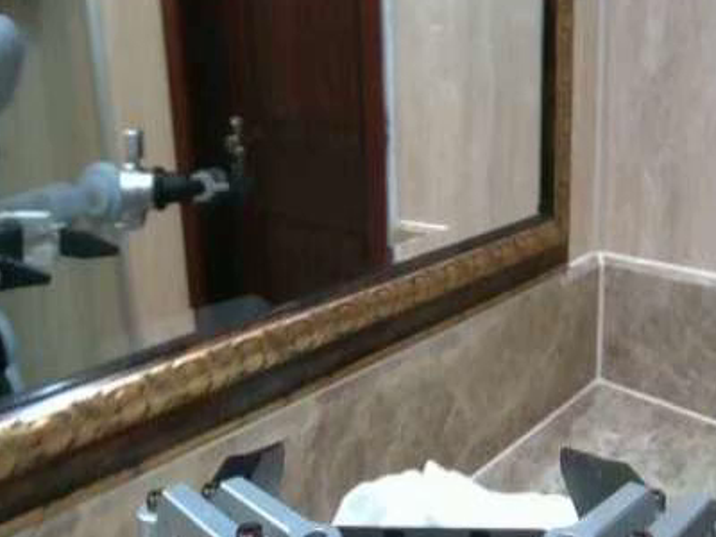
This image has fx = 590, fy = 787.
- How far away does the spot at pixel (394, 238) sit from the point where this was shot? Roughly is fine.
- That's 93 centimeters.
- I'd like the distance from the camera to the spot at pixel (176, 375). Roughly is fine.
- The spot at pixel (176, 375) sits about 35 centimeters away.
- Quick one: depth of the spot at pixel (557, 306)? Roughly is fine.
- Looks like 62 centimeters.
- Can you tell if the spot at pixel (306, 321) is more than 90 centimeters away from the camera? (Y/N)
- N
